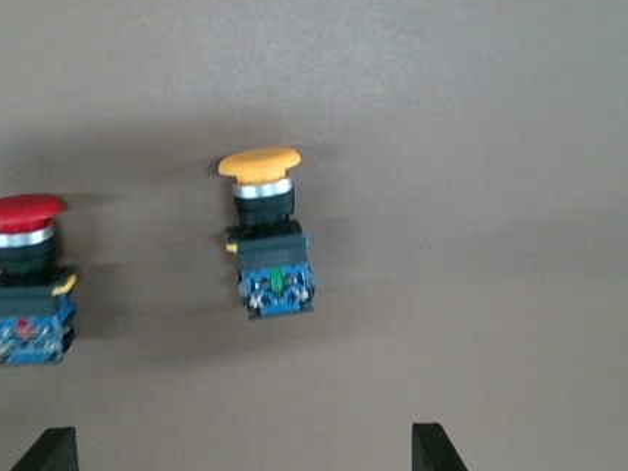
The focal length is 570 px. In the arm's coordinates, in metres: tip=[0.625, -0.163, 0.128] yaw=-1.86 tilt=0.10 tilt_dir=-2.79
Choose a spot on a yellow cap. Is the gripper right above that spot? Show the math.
Yellow cap: pixel (260, 166)
Spot straight below the gripper: (242, 303)
Offset right in the image ≈ 0.010 m
Offset up in the image ≈ 0.067 m
Image right, in the arm's axes = (cos(yaw), sin(yaw)) = (cos(-1.86), sin(-1.86)) = (-0.285, -0.958)
Image up, in the arm's axes = (-sin(yaw), cos(yaw)) = (0.958, -0.285)
Move = offset right × image right + offset up × image up = 0.010 × (-0.285, -0.958) + 0.067 × (0.958, -0.285) = (0.061, -0.029) m
Goal = tip + move = (0.625, -0.163) + (0.061, -0.029) = (0.686, -0.192) m
Length of the move = √(0.061² + (-0.029)²) = 0.068 m
Lined up (within 0.02 m)? 0.068 ≥ 0.02, so no
